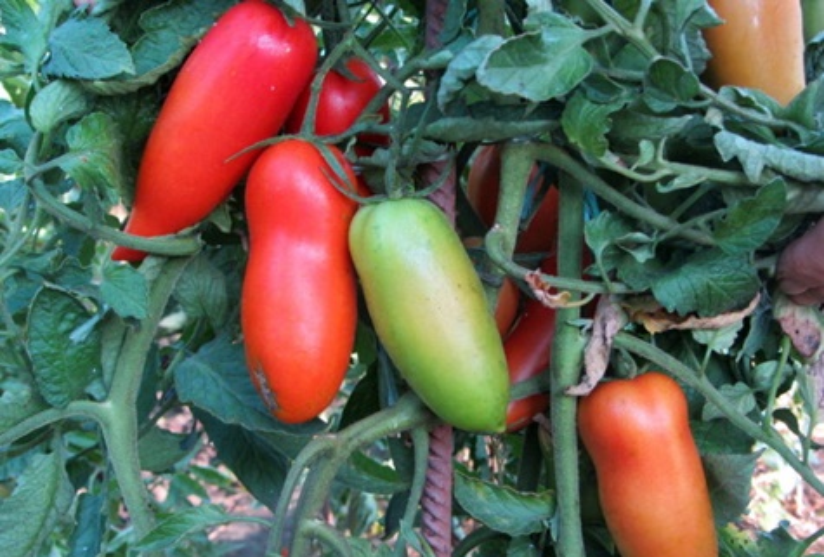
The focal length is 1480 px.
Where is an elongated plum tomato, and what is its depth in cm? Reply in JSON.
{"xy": [297, 281], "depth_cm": 56.7}
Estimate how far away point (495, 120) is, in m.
0.565
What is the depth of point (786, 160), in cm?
54.8
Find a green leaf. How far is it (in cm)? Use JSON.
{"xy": [229, 389], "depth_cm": 61.3}
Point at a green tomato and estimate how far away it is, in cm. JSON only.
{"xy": [431, 311], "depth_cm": 55.2}
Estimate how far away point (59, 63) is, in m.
0.580
